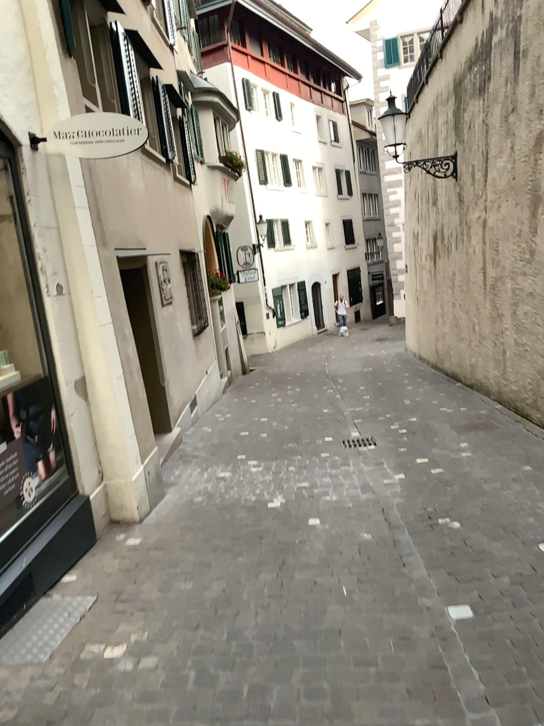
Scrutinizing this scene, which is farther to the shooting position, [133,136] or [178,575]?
[133,136]

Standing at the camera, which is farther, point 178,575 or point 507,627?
point 178,575

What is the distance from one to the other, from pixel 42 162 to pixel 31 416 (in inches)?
64.6

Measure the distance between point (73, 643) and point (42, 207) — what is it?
2621 millimetres

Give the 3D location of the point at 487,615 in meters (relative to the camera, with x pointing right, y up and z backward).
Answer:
(0.98, -1.17, -2.78)

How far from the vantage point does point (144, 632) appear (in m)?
2.86

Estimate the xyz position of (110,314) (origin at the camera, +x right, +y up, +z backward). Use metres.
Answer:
(-1.19, 0.34, -4.44)

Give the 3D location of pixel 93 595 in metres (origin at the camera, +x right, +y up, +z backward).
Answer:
(-0.97, -1.27, -3.29)

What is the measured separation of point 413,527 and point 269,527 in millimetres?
965

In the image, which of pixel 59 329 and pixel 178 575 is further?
pixel 59 329

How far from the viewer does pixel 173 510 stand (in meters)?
4.62

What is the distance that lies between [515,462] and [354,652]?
2911 mm

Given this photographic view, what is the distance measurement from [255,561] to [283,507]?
0.95m

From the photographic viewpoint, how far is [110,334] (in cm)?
440

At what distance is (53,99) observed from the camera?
4.00 metres

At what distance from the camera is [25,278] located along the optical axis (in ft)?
12.5

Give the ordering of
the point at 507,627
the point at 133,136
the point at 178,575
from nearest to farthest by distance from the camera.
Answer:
the point at 507,627
the point at 178,575
the point at 133,136

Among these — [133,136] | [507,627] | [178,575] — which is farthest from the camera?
[133,136]

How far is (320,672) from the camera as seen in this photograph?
97.3 inches

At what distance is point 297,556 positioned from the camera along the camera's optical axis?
144 inches

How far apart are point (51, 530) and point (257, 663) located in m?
1.58

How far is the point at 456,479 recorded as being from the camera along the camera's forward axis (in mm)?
4762

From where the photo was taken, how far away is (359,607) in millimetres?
2986
